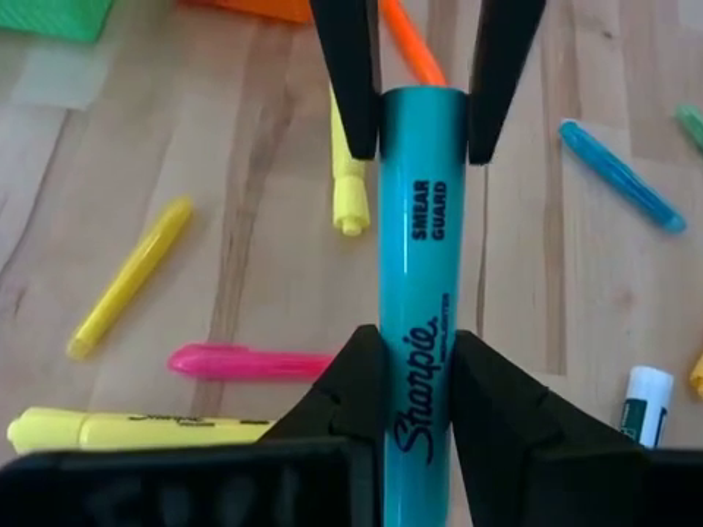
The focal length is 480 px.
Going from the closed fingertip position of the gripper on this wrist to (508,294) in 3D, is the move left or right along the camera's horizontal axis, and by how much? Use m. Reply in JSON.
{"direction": "right", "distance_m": 0.064}

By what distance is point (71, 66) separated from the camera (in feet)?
0.890

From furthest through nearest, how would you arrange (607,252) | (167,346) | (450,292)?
(607,252) → (167,346) → (450,292)

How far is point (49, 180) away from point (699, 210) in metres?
0.355

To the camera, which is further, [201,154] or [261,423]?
[201,154]

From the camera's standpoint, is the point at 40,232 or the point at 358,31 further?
the point at 40,232

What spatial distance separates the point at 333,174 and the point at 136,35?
147 millimetres

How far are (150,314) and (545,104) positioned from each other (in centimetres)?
25.0

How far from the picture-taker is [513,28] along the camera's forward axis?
3.03 inches

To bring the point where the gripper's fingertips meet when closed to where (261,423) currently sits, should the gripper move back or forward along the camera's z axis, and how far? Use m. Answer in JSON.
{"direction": "forward", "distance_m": 0.094}

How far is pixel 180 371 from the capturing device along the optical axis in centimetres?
21.3

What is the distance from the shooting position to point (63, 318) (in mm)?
225

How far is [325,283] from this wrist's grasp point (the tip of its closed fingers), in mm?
132

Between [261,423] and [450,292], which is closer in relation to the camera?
[450,292]

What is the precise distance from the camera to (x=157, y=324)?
0.226 metres

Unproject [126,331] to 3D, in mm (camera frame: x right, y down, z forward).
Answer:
(-104, 32, 224)

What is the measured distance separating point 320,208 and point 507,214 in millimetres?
102

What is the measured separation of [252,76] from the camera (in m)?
0.276

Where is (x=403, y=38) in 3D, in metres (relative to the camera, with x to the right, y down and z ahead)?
(0.031, -0.135, 0.284)

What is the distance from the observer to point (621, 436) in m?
0.058

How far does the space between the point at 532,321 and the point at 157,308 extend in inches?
7.22

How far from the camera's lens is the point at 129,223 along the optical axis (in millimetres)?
242

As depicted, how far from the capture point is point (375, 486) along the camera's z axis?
6.2cm

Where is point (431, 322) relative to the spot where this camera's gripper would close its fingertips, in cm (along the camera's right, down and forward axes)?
(-0.1, -0.9, -1.7)

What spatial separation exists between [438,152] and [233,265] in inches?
6.62

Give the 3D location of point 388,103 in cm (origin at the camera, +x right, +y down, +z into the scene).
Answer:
(0.7, -3.1, 9.0)

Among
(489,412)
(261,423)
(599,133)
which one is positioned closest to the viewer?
(489,412)
